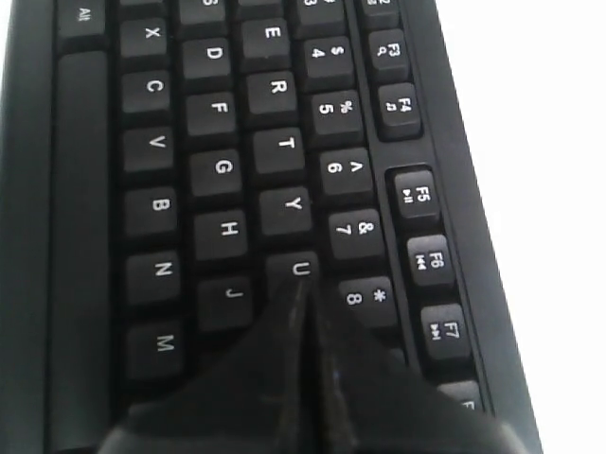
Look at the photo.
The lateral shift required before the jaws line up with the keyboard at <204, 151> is three centimetres left.
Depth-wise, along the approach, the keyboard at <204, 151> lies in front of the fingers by four centimetres.
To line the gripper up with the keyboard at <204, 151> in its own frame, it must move four centimetres up.
